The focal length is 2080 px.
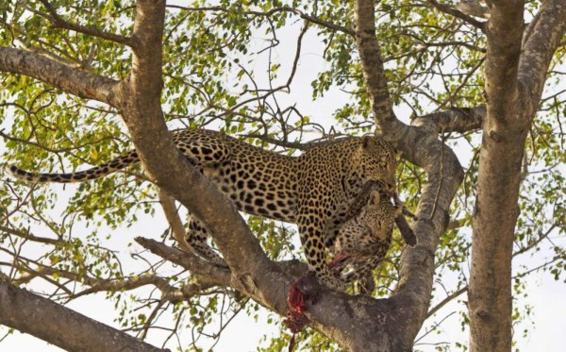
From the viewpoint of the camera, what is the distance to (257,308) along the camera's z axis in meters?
21.7

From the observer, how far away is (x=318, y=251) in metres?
16.3

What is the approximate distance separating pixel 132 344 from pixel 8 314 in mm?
763

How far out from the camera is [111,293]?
19797 mm

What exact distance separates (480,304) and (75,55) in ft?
31.5

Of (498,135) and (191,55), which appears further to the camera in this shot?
(191,55)

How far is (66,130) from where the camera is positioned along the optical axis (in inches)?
825

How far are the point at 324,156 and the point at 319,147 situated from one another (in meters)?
0.37

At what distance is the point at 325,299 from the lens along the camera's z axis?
43.0ft

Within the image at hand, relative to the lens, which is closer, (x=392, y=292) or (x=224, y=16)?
(x=392, y=292)

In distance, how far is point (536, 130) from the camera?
2319cm

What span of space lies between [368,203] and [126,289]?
10.3 ft

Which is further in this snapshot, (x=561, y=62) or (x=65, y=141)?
(x=561, y=62)

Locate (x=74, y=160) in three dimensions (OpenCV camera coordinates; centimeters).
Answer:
(-209, -15, 2086)

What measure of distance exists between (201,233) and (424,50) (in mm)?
4054

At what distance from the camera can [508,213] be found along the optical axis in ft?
38.4

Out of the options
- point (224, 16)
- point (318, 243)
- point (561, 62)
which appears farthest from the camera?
point (561, 62)

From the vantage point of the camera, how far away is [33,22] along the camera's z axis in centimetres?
1731

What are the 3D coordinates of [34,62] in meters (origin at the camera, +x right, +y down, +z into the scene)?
(-1.57, -0.72, 13.16)

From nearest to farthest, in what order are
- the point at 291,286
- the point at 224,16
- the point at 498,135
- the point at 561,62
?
the point at 498,135, the point at 291,286, the point at 224,16, the point at 561,62

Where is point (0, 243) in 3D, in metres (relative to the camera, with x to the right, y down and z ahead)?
(-2.61, 0.62, 19.19)

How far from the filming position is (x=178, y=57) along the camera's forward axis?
811 inches

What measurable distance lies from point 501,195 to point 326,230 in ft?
19.0
